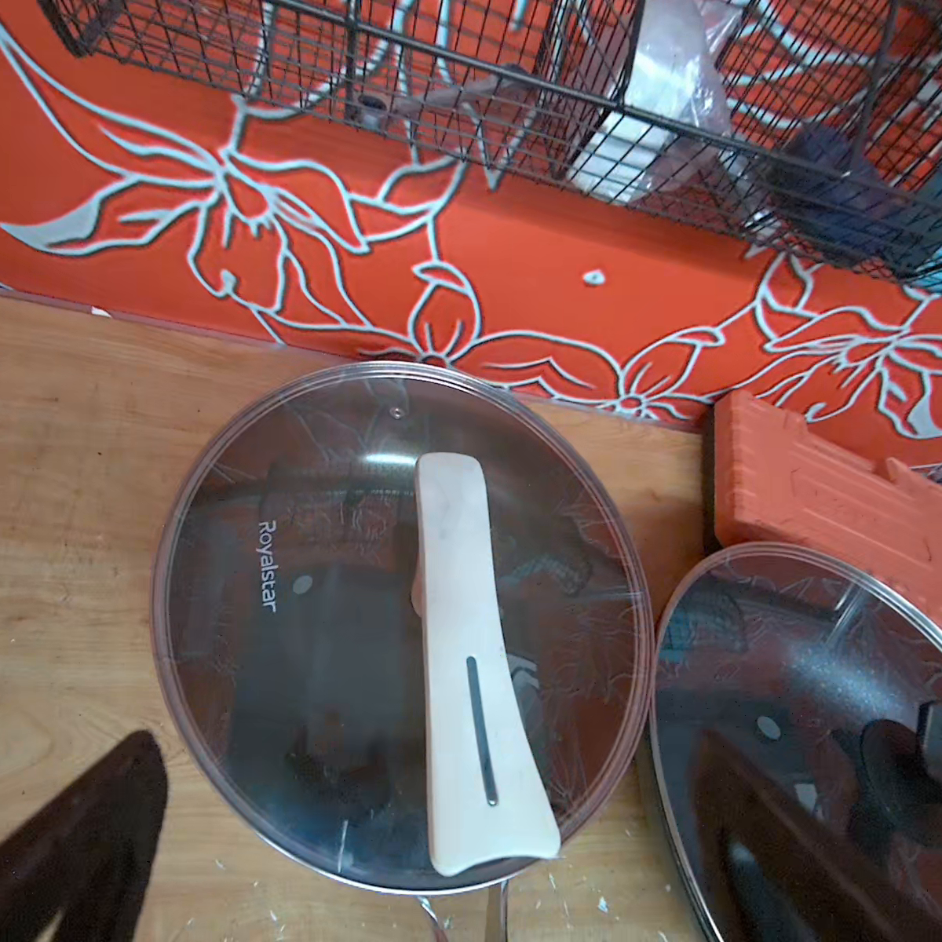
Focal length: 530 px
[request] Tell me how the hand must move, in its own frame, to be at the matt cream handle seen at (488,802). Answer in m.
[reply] Right by 0.028 m / down by 0.131 m / forward by 0.072 m.
